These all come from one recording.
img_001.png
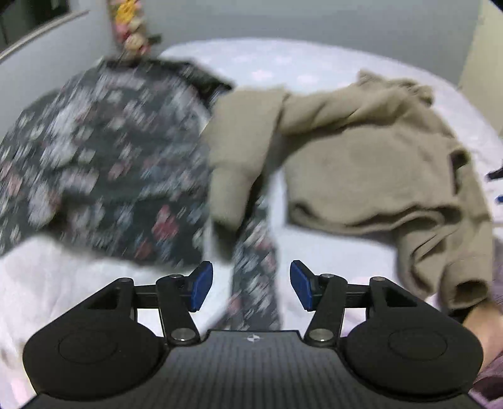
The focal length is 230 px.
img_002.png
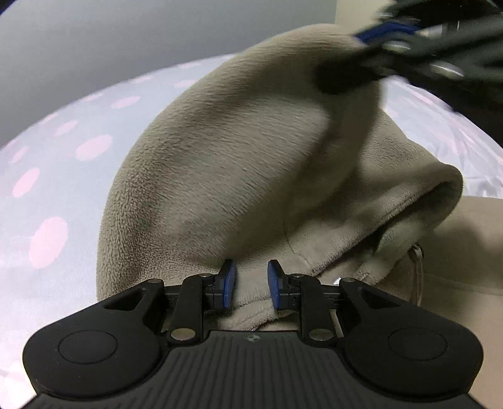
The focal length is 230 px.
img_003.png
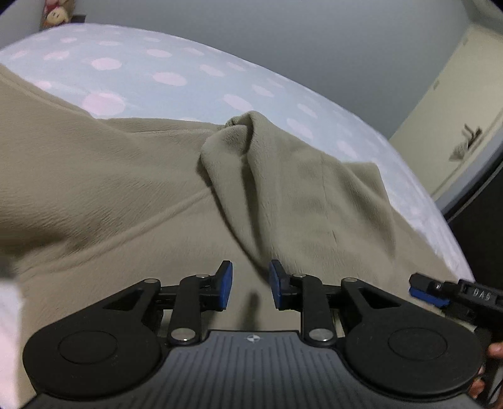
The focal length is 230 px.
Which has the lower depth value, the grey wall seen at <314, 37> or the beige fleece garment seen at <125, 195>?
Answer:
beige fleece garment
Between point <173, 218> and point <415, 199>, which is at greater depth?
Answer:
point <415, 199>
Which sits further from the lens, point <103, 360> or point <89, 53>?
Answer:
point <89, 53>
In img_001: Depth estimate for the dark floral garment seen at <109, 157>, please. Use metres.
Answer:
0.194
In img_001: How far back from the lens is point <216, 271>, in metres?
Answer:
0.314
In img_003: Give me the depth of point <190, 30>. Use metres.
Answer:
1.117
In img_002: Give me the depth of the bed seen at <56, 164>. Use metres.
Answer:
0.284
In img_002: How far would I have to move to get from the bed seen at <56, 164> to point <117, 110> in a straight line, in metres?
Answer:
0.166
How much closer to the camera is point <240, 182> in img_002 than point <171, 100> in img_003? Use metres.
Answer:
0.198
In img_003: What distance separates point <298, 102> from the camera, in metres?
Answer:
0.607
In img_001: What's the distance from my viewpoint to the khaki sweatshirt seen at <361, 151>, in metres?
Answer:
0.417
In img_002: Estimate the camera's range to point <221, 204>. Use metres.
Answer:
0.119
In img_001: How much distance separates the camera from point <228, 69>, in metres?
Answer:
0.699
